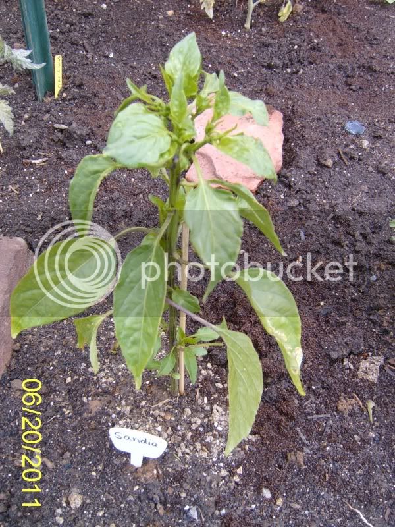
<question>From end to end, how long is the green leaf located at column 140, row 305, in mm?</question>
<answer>Around 110 mm</answer>
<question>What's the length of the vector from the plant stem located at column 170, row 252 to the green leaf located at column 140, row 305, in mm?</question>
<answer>Around 68 mm</answer>
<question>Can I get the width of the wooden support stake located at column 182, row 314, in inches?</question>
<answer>Around 0.2 in</answer>
